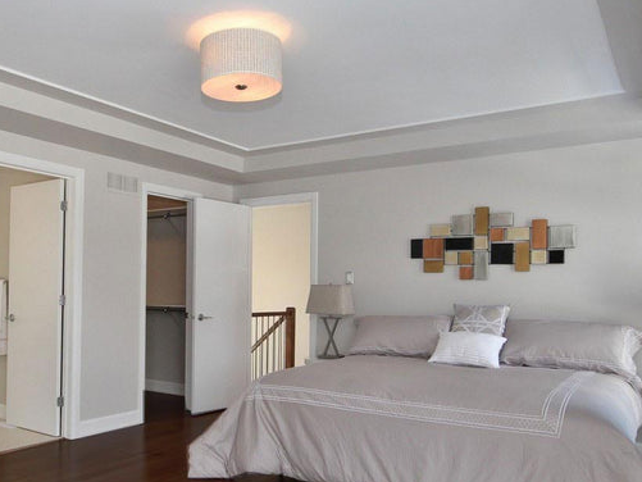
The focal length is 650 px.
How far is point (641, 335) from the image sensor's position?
4577 millimetres

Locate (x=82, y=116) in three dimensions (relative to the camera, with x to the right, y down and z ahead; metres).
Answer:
(-1.62, -0.84, 4.27)

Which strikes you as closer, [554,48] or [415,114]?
[554,48]

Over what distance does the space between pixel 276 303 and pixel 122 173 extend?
4.01 metres

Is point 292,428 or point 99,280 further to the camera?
point 99,280

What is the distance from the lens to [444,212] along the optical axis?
18.0ft

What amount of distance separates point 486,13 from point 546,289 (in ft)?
8.40

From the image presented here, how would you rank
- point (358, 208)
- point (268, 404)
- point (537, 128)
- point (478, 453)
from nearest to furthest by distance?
point (478, 453)
point (268, 404)
point (537, 128)
point (358, 208)

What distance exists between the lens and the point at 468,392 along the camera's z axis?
341 cm

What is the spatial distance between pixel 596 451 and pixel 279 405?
1604mm

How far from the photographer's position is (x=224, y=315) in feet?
19.9

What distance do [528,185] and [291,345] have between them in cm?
345

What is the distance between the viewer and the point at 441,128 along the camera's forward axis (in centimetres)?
501

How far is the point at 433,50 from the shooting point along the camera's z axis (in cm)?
351

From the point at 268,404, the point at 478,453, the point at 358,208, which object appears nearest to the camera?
the point at 478,453

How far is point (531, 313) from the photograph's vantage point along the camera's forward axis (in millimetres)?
5090

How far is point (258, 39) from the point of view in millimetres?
2999

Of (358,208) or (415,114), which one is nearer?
(415,114)

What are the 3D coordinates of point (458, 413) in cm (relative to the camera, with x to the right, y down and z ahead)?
(65, 84, 324)

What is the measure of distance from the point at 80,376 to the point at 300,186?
266 centimetres

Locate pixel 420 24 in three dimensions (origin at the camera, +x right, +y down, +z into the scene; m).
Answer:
(0.45, -1.00, 3.19)

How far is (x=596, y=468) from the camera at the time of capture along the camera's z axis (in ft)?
9.51

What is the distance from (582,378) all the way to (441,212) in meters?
2.00
